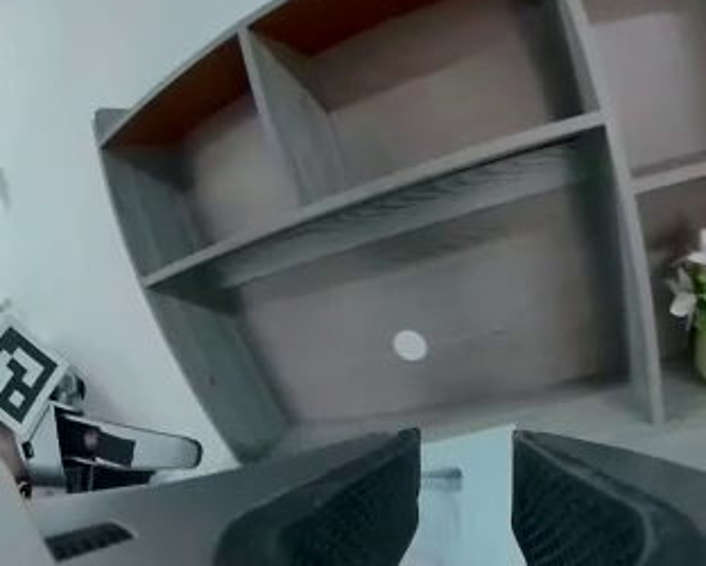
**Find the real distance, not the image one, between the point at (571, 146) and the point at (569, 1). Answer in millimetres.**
167 mm.

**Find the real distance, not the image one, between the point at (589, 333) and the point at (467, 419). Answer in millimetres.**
215 mm.

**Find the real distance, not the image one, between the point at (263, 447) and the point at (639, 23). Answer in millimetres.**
855 mm.

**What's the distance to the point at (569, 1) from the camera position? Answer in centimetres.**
19.2 cm.

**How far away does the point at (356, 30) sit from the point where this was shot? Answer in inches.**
15.3 in.

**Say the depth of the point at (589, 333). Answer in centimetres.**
38.4 cm.

